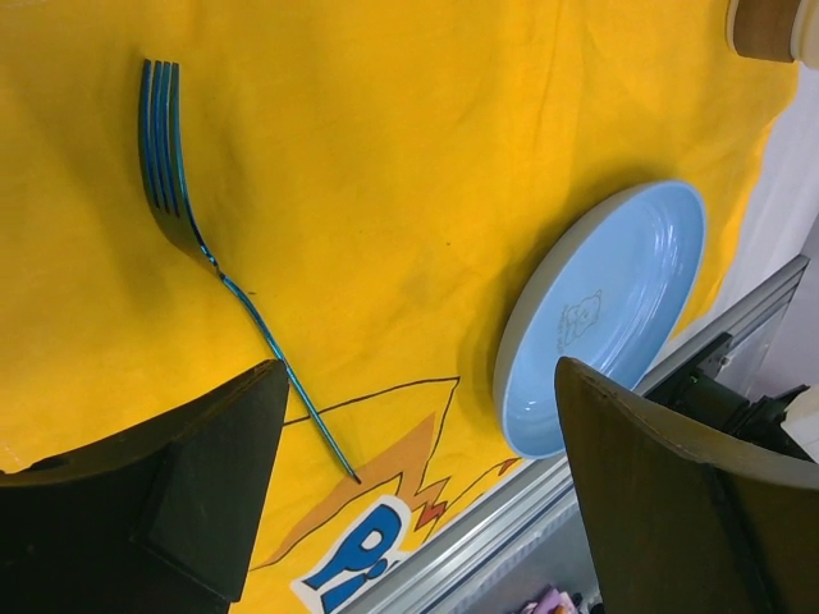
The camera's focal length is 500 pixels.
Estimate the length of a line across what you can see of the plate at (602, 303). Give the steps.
Physical span ≈ 18.3 cm
Edges: (509, 443), (682, 183)
Span in the image = √((682 - 509)² + (443 - 183)²) = 312 px
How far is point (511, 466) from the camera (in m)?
0.387
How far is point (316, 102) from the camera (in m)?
0.160
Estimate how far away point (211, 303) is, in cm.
17.0
